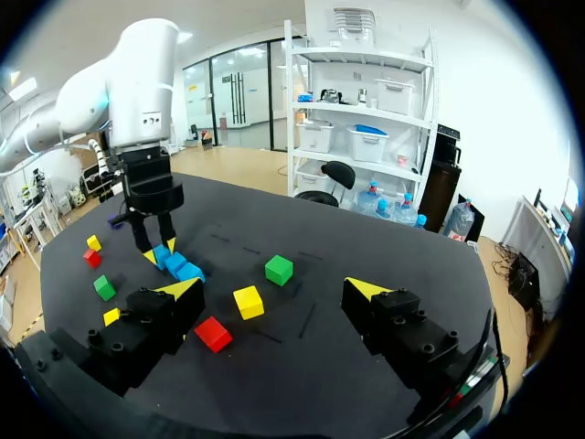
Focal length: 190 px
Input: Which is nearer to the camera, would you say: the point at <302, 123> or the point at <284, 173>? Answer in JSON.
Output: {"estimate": "point at <302, 123>"}
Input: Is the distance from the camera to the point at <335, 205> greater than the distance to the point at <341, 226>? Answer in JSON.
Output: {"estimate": true}
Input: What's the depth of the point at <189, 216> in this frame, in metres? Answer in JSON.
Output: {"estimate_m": 0.44}
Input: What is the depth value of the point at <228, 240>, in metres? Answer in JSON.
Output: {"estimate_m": 0.36}
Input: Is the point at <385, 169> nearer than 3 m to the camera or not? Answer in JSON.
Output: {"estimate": true}
